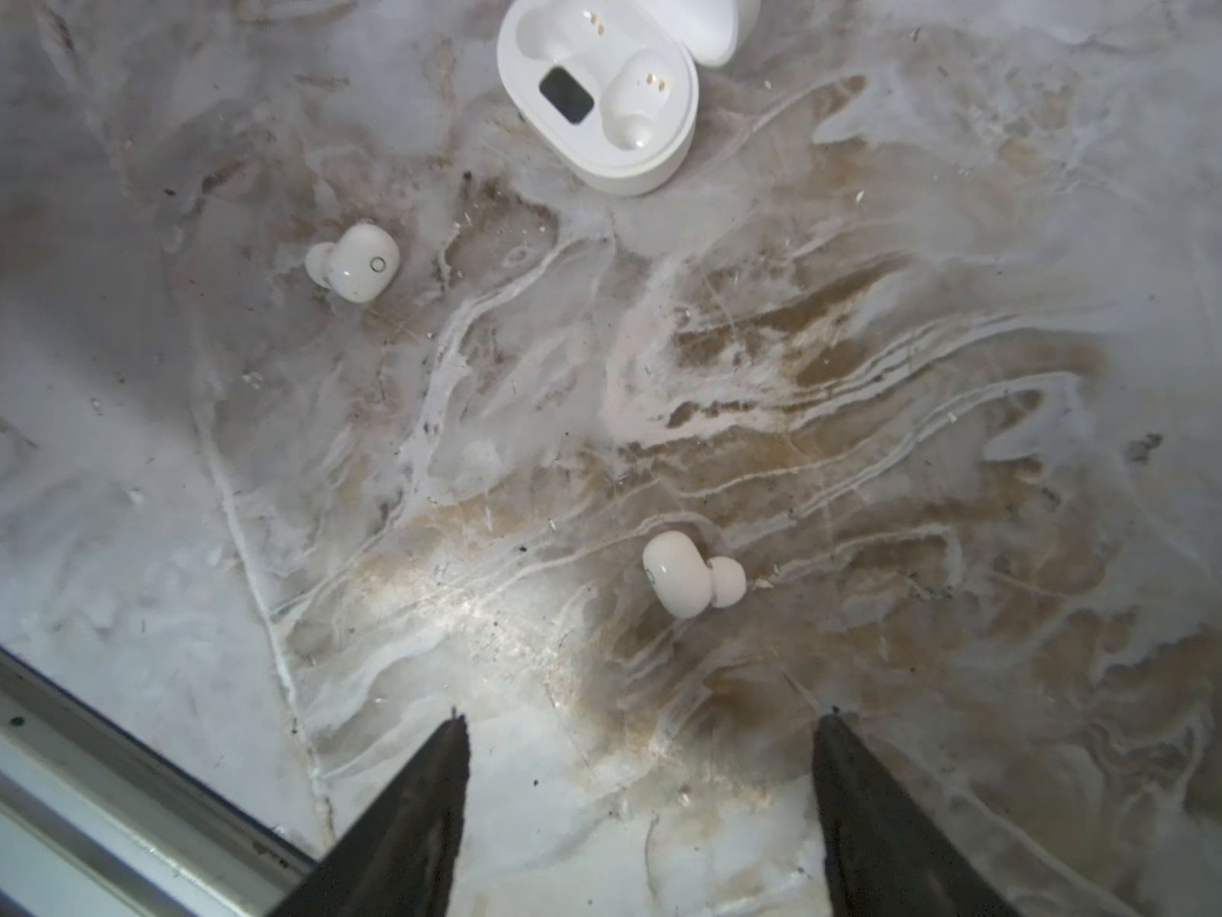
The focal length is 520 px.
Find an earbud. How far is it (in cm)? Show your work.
Pixel: (350, 265)
Opposite edges: (335, 291), (373, 224)
Apparent size = sqrt((373 - 335)**2 + (291 - 224)**2) = 77 px
Actual size ~ 2.1 cm
Depth = focal length * actual size / apparent size = 520 * 2.1 / 77 = 14.2 cm
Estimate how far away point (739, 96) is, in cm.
14.8
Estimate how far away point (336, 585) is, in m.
0.155
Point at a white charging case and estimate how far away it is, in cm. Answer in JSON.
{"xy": [599, 78], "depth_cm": 13.4}
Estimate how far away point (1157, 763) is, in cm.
12.9
